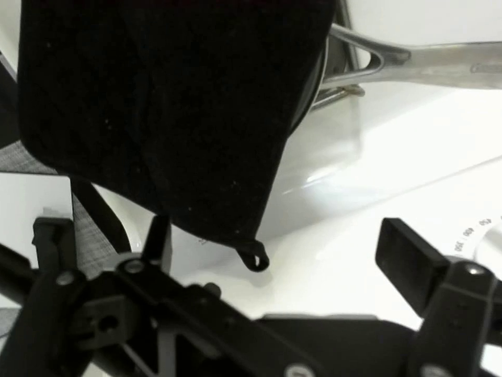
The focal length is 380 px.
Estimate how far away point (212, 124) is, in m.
0.237
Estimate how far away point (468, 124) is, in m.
0.432
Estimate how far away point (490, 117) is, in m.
0.428
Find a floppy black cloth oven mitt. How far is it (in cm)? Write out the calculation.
Location: (163, 82)
Opposite edges: (21, 135), (288, 135)
Span in pixels = 288 − 21 = 267 px
True span ≈ 17.4 cm
Depth = focal length × true span / span in pixels = 380 × 17.4 / 267 = 24.8 cm
